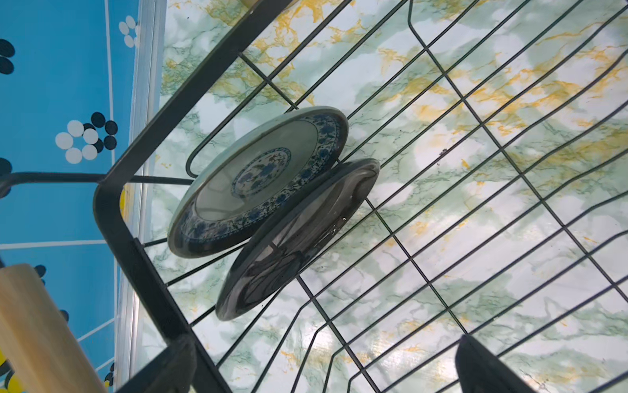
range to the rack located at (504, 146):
24.0 cm
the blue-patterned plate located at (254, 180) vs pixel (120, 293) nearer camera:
the blue-patterned plate located at (254, 180)
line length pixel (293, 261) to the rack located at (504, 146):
21.6 cm
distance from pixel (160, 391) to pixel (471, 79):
29.6 cm
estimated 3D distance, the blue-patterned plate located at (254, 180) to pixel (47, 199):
26.2 cm
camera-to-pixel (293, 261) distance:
24.9 cm
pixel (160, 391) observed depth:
8.4 cm
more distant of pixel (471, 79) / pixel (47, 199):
pixel (47, 199)
